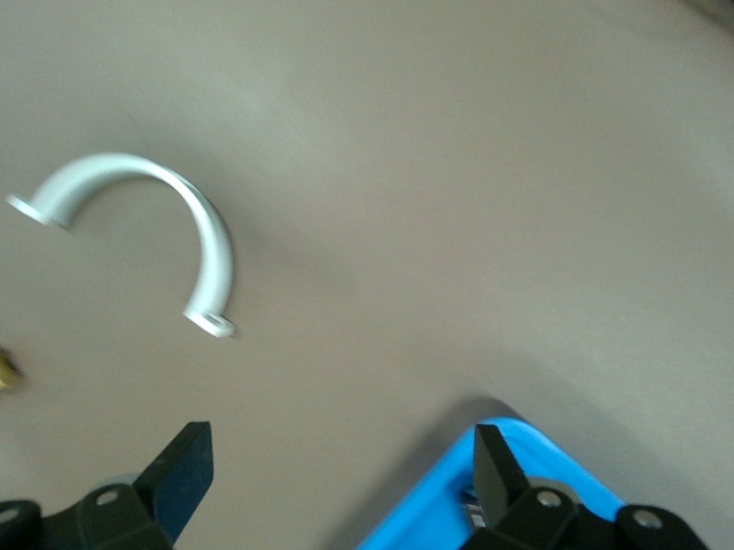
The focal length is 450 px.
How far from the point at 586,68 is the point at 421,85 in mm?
125

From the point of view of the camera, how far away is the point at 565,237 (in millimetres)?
344

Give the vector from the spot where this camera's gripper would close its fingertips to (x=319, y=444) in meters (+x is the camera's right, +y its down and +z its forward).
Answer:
(-0.033, 0.075, 0.207)

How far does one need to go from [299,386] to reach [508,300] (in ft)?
0.60

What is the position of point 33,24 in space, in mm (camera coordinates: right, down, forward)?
(-280, -212, 368)

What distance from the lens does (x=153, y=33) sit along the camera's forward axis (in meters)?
0.36

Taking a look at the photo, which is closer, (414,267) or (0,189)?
(414,267)

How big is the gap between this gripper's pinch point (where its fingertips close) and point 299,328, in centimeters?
20.9

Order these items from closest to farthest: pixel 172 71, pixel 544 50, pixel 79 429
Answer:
pixel 544 50 < pixel 172 71 < pixel 79 429

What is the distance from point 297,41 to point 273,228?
0.491 feet

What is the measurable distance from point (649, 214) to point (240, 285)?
328 millimetres

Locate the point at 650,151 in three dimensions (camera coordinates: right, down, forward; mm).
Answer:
(213, -98, 335)

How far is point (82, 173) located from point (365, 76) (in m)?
0.24

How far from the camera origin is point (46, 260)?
381 mm

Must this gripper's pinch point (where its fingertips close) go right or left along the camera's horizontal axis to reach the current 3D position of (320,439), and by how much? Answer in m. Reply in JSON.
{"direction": "left", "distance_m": 0.032}

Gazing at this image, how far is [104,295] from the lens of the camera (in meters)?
0.38

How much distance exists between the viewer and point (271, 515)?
1.243 feet

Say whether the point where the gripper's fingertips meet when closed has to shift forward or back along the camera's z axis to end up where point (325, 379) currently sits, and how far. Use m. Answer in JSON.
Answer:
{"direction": "forward", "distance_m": 0.203}

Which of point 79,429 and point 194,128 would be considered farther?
point 79,429

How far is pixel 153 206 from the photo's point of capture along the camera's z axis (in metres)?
0.37

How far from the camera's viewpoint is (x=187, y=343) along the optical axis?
0.38m

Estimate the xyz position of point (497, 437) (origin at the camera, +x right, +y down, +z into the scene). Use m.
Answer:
(0.039, 0.049, 0.138)

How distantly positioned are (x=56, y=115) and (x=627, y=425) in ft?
1.75

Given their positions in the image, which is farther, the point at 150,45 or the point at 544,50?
the point at 150,45

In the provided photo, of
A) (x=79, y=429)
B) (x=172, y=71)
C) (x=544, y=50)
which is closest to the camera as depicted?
(x=544, y=50)

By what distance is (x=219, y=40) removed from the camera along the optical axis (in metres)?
0.36

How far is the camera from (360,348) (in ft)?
1.19
